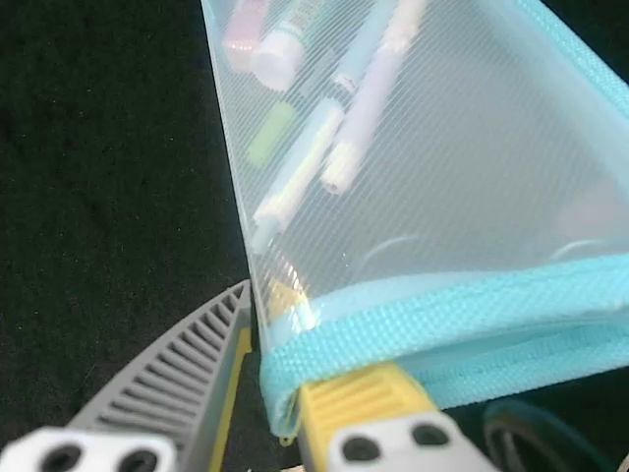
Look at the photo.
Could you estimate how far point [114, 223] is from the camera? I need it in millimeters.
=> Approx. 241 mm
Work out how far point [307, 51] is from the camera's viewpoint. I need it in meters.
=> Approx. 0.202 m
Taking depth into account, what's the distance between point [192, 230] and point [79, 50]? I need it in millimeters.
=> Approx. 108 mm
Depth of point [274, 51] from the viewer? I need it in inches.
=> Approx. 8.0 in
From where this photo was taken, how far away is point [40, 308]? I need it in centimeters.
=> Approx. 24.8 cm
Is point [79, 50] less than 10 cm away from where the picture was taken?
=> No
